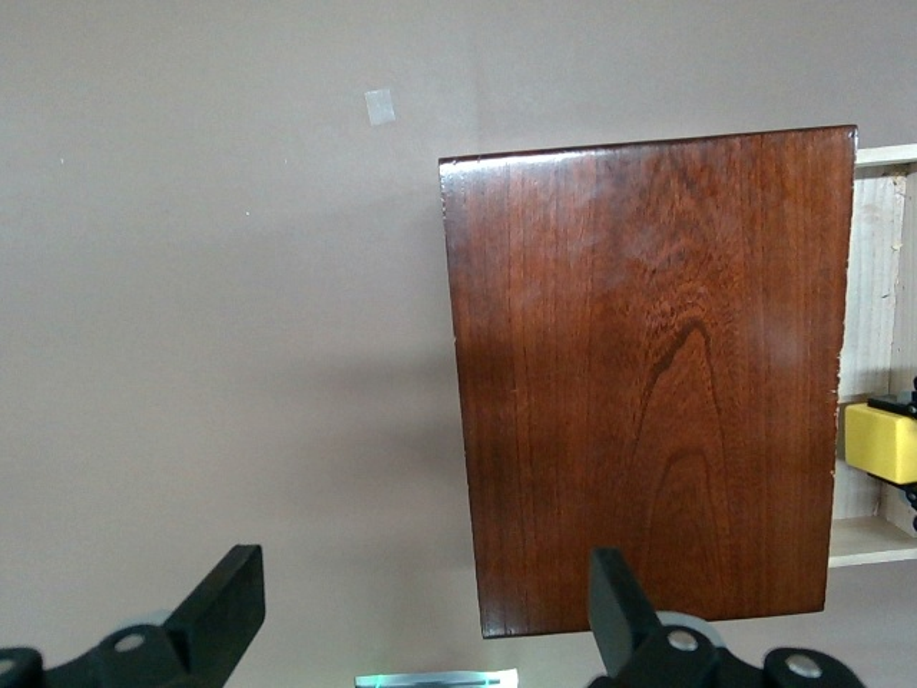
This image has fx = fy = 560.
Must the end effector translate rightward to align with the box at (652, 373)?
yes
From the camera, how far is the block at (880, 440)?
approx. 0.428 metres
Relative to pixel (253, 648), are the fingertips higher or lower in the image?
higher
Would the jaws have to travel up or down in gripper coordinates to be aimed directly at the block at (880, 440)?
down
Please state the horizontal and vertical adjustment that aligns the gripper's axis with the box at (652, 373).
right by 0.136 metres and up by 0.029 metres
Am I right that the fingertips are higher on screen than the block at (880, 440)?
no
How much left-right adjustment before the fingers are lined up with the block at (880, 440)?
right by 0.334 metres
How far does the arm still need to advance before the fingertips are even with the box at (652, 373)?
approx. 0.208 metres
